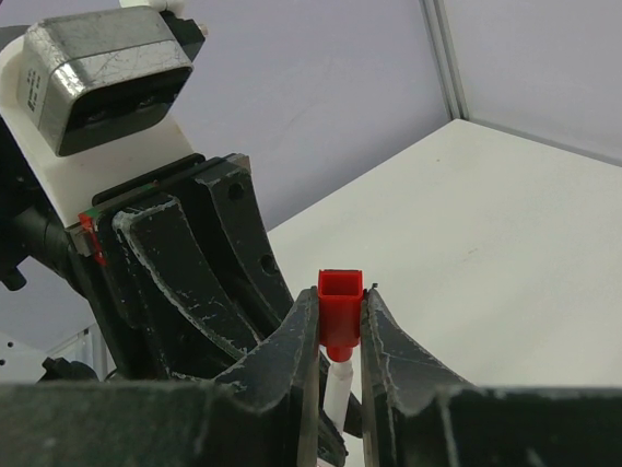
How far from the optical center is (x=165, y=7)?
0.522 ft

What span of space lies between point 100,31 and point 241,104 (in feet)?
2.168

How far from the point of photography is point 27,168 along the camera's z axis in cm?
21.2

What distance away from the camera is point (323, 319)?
13.6cm

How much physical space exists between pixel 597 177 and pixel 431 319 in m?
0.317

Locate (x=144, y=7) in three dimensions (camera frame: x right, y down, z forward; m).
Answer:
(-0.051, -0.070, 0.151)

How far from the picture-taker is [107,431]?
3.4 centimetres

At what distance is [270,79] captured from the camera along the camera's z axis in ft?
2.576

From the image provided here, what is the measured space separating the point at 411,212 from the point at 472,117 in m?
0.319

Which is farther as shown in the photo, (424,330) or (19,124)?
(424,330)

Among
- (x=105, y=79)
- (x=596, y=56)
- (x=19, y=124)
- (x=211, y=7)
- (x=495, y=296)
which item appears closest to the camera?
(x=105, y=79)

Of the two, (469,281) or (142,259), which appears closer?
(142,259)

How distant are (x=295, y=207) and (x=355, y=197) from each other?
13.0cm

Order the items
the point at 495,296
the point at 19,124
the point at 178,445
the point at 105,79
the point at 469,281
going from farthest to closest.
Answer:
the point at 469,281 → the point at 495,296 → the point at 19,124 → the point at 105,79 → the point at 178,445

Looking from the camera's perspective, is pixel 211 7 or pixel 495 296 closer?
pixel 495 296

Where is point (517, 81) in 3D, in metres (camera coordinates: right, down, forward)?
(0.338, -0.248, 0.750)

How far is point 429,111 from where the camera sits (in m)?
0.924

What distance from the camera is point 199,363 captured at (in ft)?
0.648

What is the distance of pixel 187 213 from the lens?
0.189 m

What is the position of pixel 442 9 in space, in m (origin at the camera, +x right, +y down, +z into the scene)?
(0.231, -0.392, 0.817)

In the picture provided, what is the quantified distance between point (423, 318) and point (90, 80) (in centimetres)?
46.9

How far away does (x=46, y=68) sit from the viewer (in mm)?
139

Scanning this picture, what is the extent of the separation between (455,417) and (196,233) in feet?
0.552
